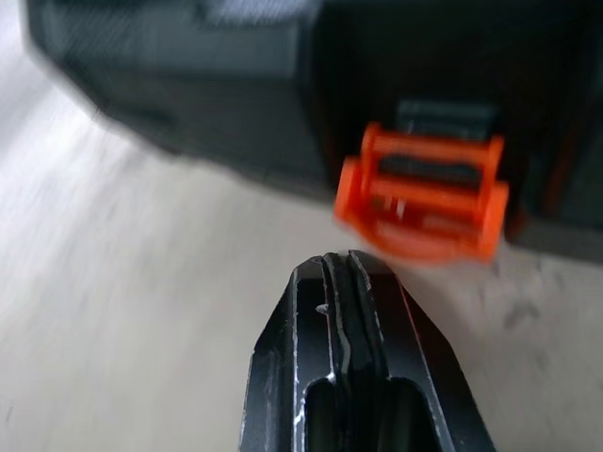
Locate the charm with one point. I can't answer that: there isn't a charm in the photo.
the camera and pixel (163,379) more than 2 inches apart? yes
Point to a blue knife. I can't spot any blue knife.
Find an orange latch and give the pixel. (423,193)
